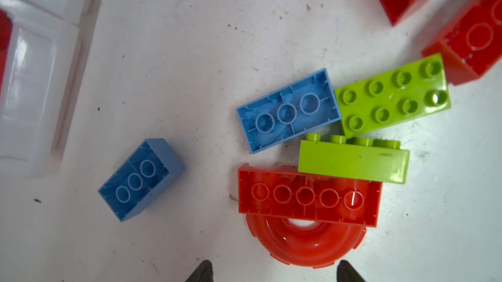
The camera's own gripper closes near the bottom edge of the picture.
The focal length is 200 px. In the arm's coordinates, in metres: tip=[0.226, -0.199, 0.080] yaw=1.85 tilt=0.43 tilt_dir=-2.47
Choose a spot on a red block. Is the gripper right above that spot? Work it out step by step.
Red block: at (283, 193)
Where the gripper would land: (287, 222)
Offset right in the picture ≈ -0.001 m
Offset up in the picture ≈ 0.026 m
Picture right, in the arm's axes = (cos(yaw), sin(yaw)) = (cos(1.85), sin(1.85)) = (-0.276, 0.961)
Picture up, in the arm's axes = (-sin(yaw), cos(yaw)) = (-0.961, -0.276)
Move = offset right × picture right + offset up × picture up = -0.001 × (-0.276, 0.961) + 0.026 × (-0.961, -0.276) = (-0.025, -0.008) m
Goal = tip + move = (0.226, -0.199) + (-0.025, -0.008) = (0.201, -0.207) m
Length of the move = √((-0.025)² + (-0.008)²) = 0.026 m
Lined up (within 0.02 m)? 0.026 ≥ 0.02, so no
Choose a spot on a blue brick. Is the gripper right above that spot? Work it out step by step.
Blue brick: at (293, 110)
Where the gripper would land: (287, 222)
Offset right in the picture ≈ 0.006 m
Offset up in the picture ≈ 0.079 m
Picture right, in the arm's axes = (cos(yaw), sin(yaw)) = (cos(1.85), sin(1.85)) = (-0.276, 0.961)
Picture up, in the arm's axes = (-sin(yaw), cos(yaw)) = (-0.961, -0.276)
Move = offset right × picture right + offset up × picture up = 0.006 × (-0.276, 0.961) + 0.079 × (-0.961, -0.276) = (-0.078, -0.016) m
Goal = tip + move = (0.226, -0.199) + (-0.078, -0.016) = (0.148, -0.215) m
Length of the move = √((-0.078)² + (-0.016)²) = 0.080 m
Lined up (within 0.02 m)? 0.080 ≥ 0.02, so no
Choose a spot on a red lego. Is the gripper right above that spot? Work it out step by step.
Red lego: at (402, 0)
Where the gripper would land: (287, 222)
Offset right in the picture ≈ 0.073 m
Offset up in the picture ≈ 0.141 m
Picture right, in the arm's axes = (cos(yaw), sin(yaw)) = (cos(1.85), sin(1.85)) = (-0.276, 0.961)
Picture up, in the arm's axes = (-sin(yaw), cos(yaw)) = (-0.961, -0.276)
Move = offset right × picture right + offset up × picture up = 0.073 × (-0.276, 0.961) + 0.141 × (-0.961, -0.276) = (-0.156, 0.031) m
Goal = tip + move = (0.226, -0.199) + (-0.156, 0.031) = (0.070, -0.168) m
Length of the move = √((-0.156)² + 0.031²) = 0.159 m
Lined up (within 0.02 m)? 0.159 ≥ 0.02, so no
